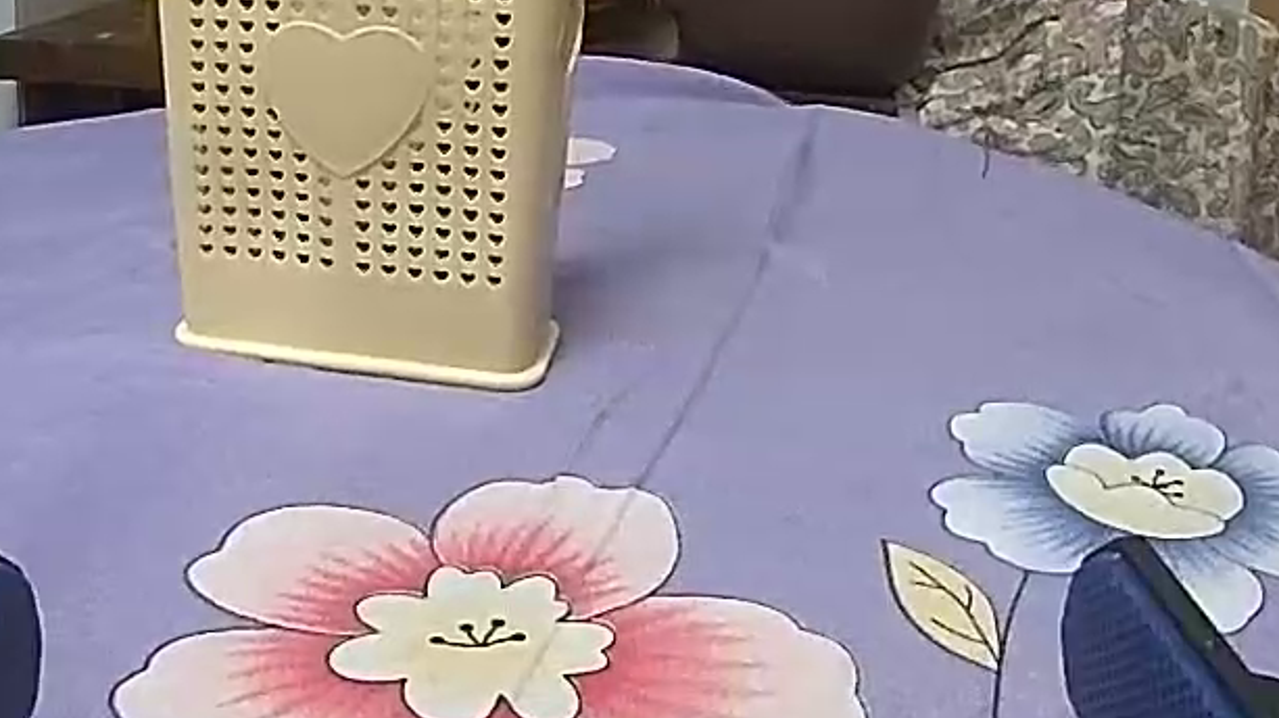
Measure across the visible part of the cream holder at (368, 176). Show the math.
True size ≈ 13.5 cm
Edge pixels: (166, 113), (567, 151)
Size in the image = √((567 − 166)² + (151 − 113)²) = 403 px
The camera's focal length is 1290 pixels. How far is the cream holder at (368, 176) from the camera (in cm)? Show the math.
Distance from the camera = focal length × true size ÷ size in the image = 1290 × 13.5 ÷ 403 = 43.2 cm
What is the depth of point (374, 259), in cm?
42.3
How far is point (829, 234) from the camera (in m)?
0.597
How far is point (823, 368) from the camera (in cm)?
45.2
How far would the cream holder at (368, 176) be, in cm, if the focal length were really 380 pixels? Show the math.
Distance from the camera = focal length × true size ÷ size in the image = 380 × 13.5 ÷ 403 = 12.7 cm
